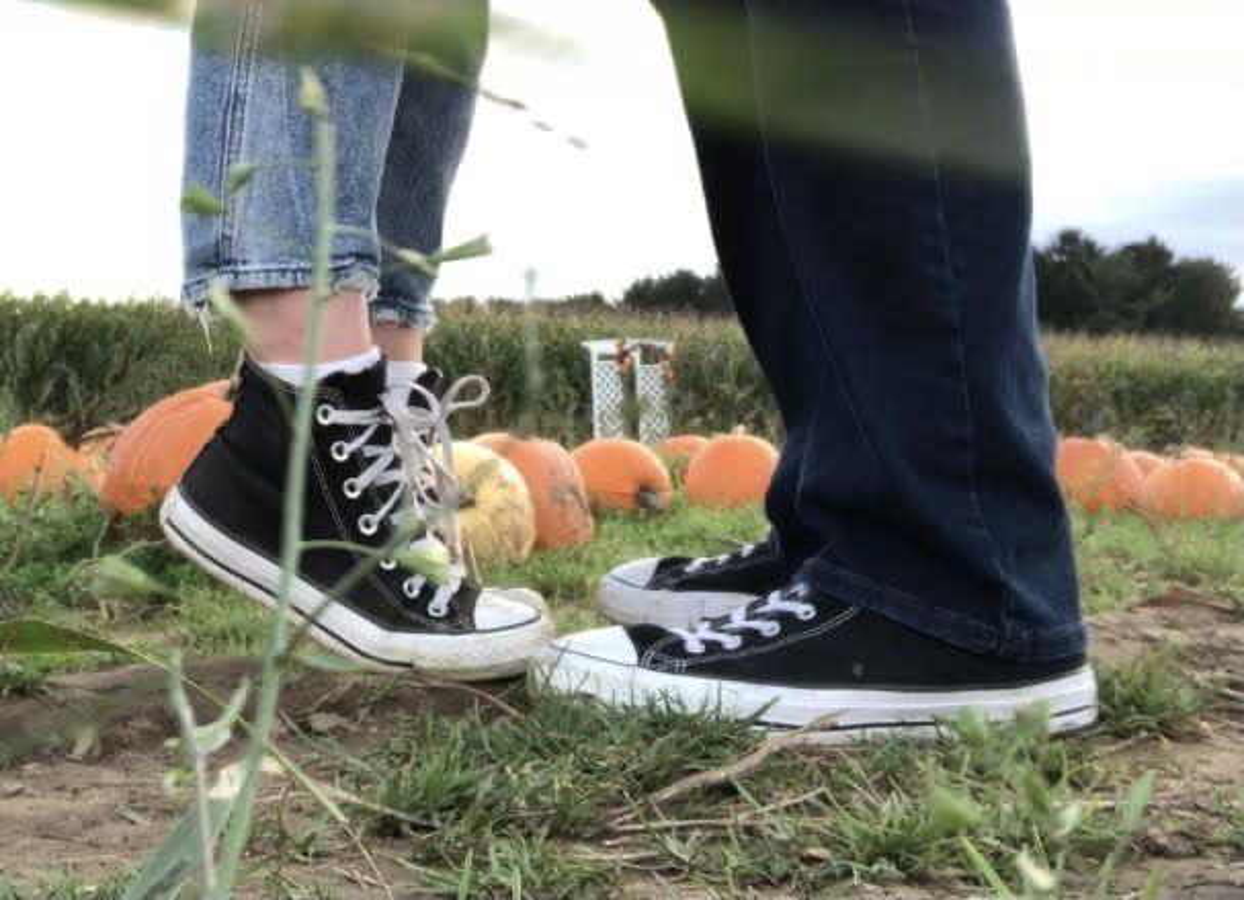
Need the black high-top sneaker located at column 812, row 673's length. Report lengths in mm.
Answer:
296
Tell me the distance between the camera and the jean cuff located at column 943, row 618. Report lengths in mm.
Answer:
1157
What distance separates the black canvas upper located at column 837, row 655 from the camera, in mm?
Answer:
1164
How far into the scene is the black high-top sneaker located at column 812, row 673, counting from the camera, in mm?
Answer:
1160
